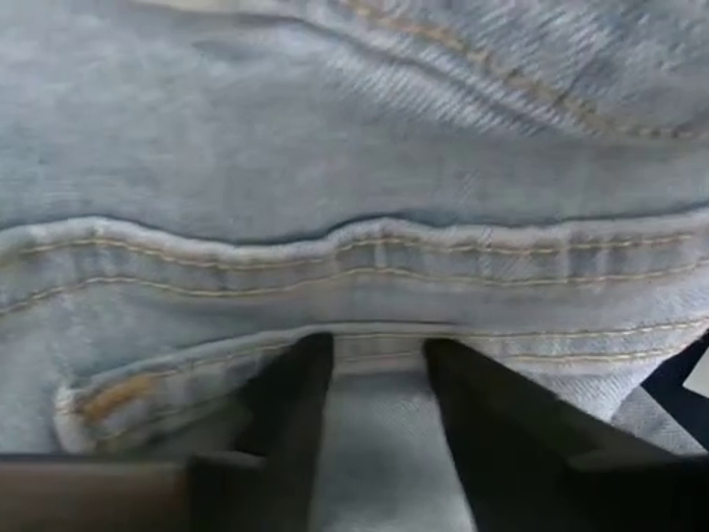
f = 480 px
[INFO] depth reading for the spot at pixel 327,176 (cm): 8
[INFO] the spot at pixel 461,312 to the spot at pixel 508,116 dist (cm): 4
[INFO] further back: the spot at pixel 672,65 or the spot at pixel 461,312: spot at pixel 461,312
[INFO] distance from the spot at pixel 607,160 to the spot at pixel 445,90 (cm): 4
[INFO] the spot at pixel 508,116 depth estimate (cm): 8
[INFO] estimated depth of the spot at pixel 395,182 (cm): 9
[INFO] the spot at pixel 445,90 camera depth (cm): 8
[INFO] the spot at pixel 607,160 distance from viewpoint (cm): 9
